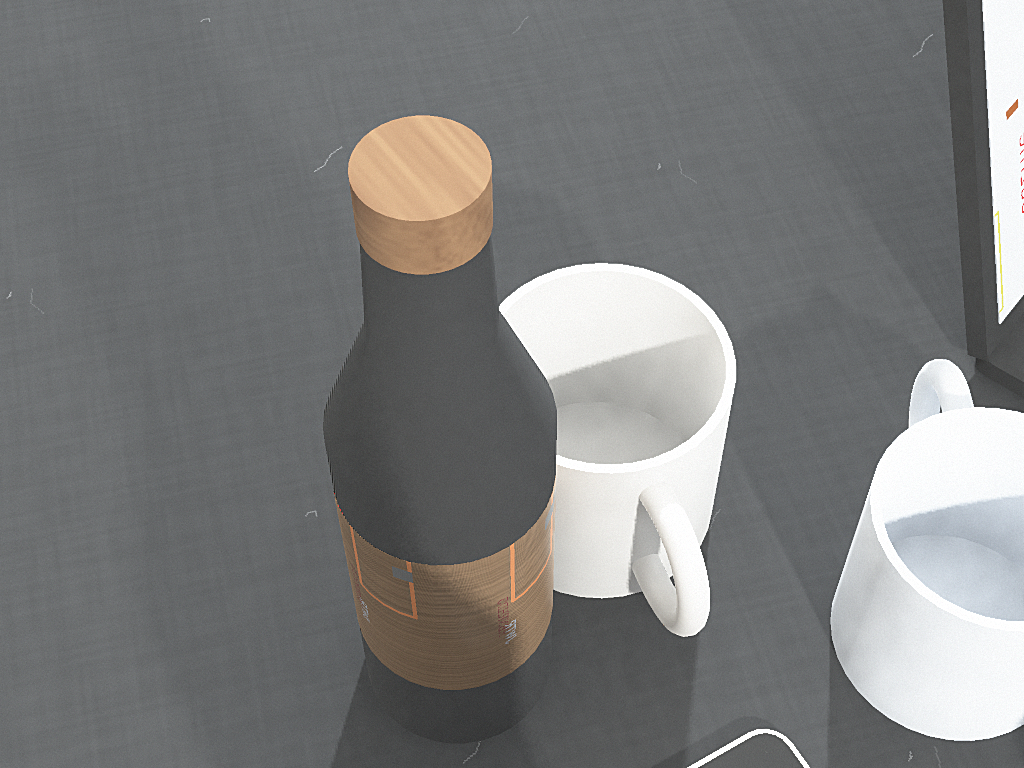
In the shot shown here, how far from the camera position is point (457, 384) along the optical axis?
36.8 centimetres

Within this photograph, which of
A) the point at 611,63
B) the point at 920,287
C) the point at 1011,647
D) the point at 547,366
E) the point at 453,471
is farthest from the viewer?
the point at 611,63

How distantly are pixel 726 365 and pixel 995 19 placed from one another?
5.34 inches

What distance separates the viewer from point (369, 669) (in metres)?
0.499

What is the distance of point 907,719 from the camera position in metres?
0.499

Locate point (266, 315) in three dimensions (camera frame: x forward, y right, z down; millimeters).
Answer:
(602, -93, -26)

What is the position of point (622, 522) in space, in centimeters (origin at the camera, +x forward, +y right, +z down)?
(49.2, 3.4, 4.3)

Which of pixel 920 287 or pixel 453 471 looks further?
pixel 920 287

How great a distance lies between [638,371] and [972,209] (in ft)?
0.407

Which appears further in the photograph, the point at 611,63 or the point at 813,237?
the point at 611,63

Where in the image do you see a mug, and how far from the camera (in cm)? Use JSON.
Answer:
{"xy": [631, 406], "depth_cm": 57.1}

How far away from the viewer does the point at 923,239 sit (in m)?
0.621

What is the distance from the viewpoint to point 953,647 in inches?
17.92

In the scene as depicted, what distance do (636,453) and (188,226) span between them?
0.671 ft

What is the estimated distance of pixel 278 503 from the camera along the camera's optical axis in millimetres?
554

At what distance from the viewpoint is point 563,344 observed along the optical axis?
54.2 centimetres

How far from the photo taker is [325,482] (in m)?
0.559

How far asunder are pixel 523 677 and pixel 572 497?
57 millimetres
